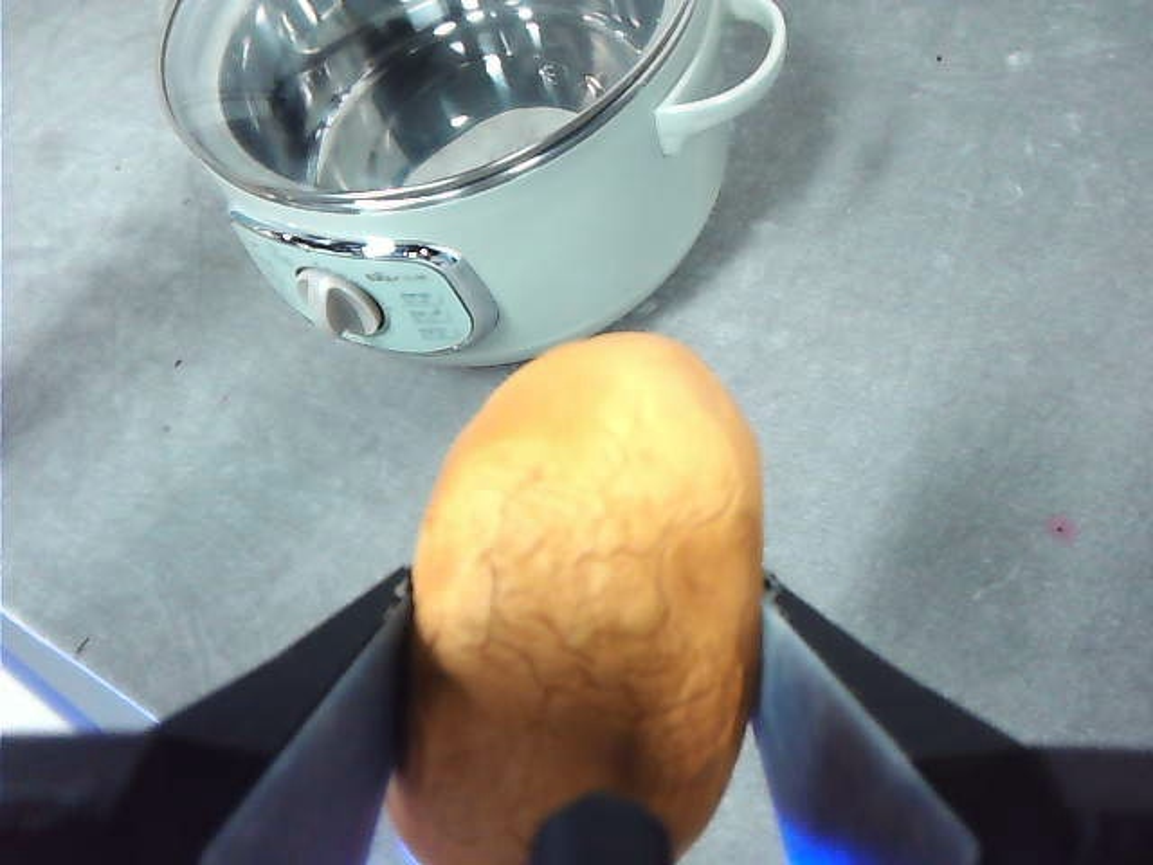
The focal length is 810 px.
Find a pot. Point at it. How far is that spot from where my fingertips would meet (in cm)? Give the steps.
Where the fingertips would meet: pixel (590, 586), depth ≈ 13.4 cm
Pot: pixel (541, 253), depth ≈ 33.6 cm
Forward = object depth − fingertip depth = 33.6 − 13.4 = 20.2 cm
Right of the fingertips ≈ -2.0 cm
Down from the fingertips ≈ -9.9 cm
Total distance = √(forward² + right² + down²) = √(20.2² + (-2.0)² + (-9.9)²) = 22.6 cm
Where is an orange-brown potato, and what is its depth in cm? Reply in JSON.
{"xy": [586, 541], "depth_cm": 9.7}
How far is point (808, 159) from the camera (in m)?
0.446
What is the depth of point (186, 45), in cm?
36.0
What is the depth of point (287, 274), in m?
0.357
